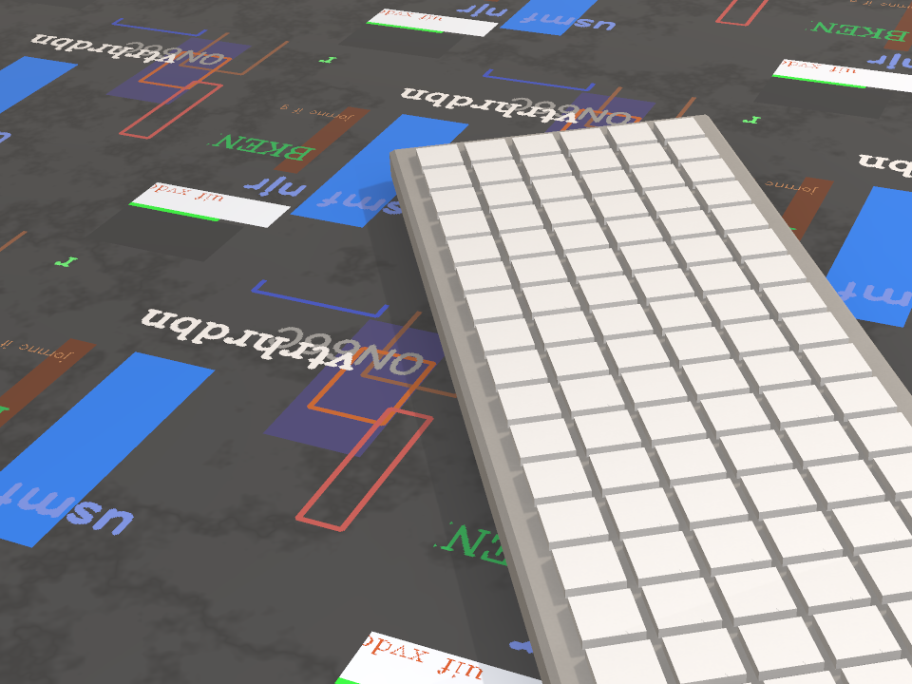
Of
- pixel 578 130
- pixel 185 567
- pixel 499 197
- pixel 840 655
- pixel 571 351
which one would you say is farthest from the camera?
pixel 578 130

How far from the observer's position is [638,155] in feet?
2.01

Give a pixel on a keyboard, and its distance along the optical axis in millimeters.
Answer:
(666, 410), 470 millimeters

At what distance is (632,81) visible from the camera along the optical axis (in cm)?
71.4

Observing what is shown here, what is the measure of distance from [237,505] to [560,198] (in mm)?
185

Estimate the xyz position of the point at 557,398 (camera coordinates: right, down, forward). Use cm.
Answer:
(3.0, 1.7, 48.4)

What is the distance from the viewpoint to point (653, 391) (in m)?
0.48

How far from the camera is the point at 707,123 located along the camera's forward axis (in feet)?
2.10

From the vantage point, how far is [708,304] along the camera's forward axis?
0.52m

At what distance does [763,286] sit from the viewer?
0.53 m

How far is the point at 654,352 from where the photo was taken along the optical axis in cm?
49.7

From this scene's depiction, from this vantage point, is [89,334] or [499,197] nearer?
[89,334]

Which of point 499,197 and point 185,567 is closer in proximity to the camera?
point 185,567

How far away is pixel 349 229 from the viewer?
60.9 centimetres

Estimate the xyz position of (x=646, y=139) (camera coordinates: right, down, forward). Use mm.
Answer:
(74, -78, 625)

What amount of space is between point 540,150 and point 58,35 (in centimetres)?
29.5

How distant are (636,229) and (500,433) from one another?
4.93 inches

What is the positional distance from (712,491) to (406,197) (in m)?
0.21
